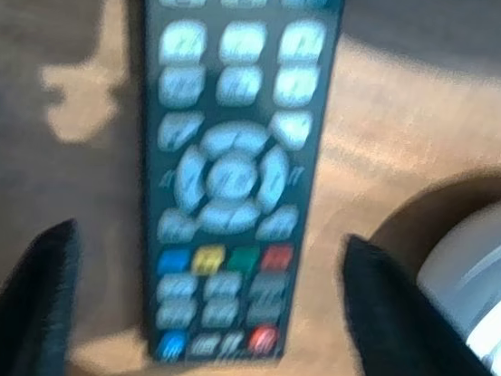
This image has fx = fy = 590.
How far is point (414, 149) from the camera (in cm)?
18.2
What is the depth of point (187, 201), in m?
0.166
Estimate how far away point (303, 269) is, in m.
0.203
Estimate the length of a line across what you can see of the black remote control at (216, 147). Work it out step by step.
Physical size: about 4.7 cm
Opposite edges: (144, 147), (318, 147)
Size in pixels = 318 - 144 = 174 px
